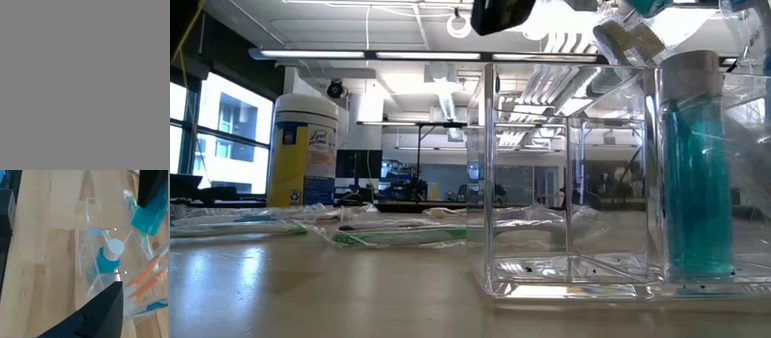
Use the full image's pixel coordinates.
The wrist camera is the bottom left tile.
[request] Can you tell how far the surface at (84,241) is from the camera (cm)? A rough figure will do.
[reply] roughly 39 centimeters
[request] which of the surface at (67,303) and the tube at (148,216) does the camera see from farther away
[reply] the surface at (67,303)
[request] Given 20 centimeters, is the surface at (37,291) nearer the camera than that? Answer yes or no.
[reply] no
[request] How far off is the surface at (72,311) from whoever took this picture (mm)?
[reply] roughly 329 millimeters
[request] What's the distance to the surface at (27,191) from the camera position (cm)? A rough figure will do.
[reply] roughly 42 centimeters
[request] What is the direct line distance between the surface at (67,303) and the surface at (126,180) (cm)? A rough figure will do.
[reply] roughly 31 centimeters
